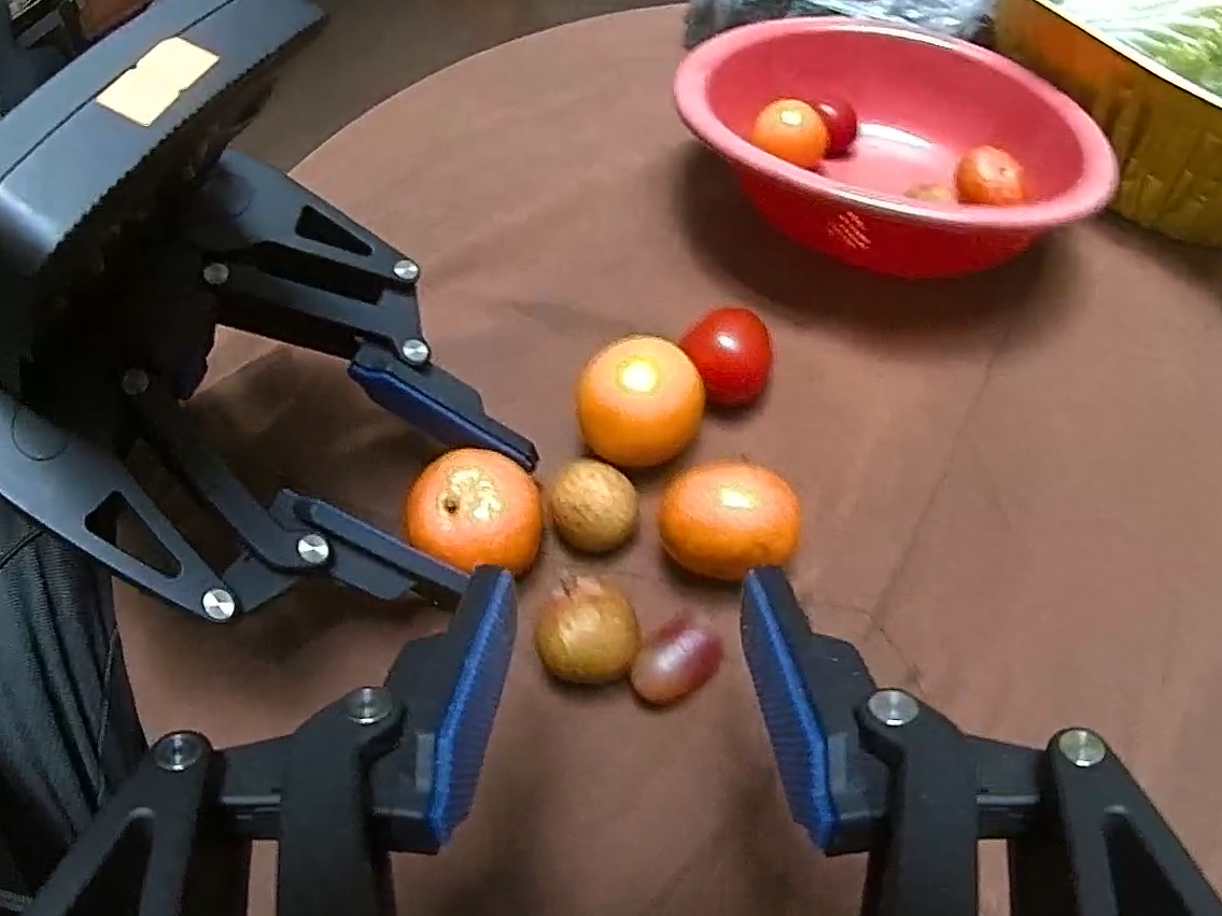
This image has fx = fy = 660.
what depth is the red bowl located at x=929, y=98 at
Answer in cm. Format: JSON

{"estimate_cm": 29.7}

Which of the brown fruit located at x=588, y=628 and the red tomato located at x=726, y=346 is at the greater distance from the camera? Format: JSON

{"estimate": "red tomato"}

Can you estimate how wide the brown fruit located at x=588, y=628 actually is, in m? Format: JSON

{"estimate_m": 0.026}

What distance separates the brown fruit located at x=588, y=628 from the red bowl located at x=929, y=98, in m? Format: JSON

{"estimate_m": 0.315}

